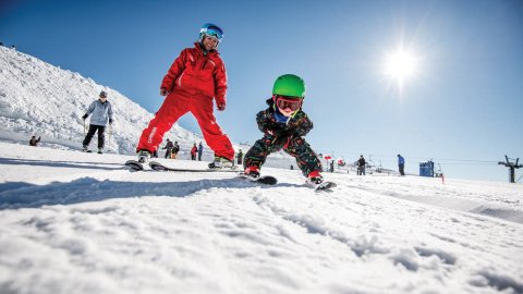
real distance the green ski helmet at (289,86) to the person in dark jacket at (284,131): 0.35 m
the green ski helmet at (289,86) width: 0.23 m
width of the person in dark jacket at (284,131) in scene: 0.40 m
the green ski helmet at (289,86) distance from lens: 2.66 m
